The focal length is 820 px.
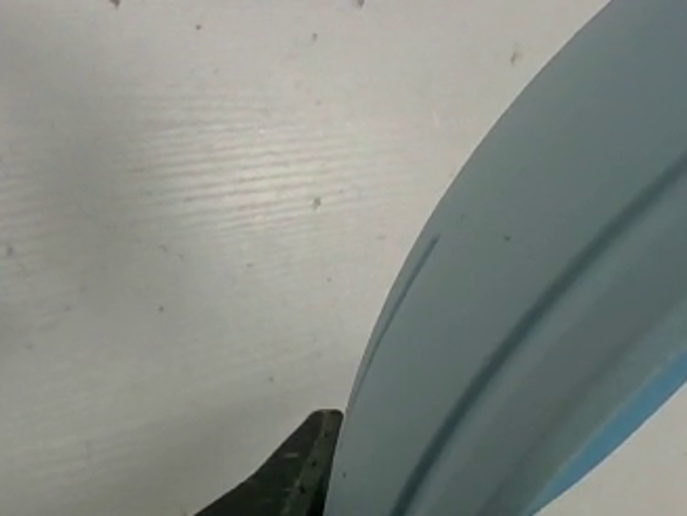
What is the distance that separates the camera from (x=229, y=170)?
0.307 m

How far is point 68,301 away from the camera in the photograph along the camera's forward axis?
0.910ft

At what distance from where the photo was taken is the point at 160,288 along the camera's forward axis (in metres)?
0.295

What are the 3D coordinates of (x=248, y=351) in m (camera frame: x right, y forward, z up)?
(-0.037, 0.316, -0.036)

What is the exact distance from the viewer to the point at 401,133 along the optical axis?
1.146 feet

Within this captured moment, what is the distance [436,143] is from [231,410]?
144 millimetres

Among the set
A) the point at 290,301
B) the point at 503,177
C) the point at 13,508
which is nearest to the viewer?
the point at 503,177

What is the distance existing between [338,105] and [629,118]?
0.873 feet

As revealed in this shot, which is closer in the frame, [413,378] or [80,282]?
[413,378]

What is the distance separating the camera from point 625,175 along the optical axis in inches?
2.61

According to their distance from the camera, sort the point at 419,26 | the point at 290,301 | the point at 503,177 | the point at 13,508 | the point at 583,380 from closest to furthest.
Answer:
the point at 583,380 → the point at 503,177 → the point at 13,508 → the point at 290,301 → the point at 419,26

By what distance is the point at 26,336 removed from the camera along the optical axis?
10.65 inches

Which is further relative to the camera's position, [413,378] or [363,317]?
[363,317]

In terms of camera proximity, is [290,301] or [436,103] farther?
[436,103]

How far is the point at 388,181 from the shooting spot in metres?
0.348

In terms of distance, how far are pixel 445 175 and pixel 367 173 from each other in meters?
0.042

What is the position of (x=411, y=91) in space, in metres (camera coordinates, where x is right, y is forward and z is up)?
(0.029, 0.351, 0.070)

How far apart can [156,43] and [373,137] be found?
0.095 metres

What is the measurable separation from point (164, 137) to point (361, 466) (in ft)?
0.740

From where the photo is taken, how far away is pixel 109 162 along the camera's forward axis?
282 mm

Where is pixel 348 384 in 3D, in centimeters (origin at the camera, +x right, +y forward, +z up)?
(0.2, 34.3, -5.3)

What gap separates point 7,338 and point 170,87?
100mm

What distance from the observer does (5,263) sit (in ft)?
0.872
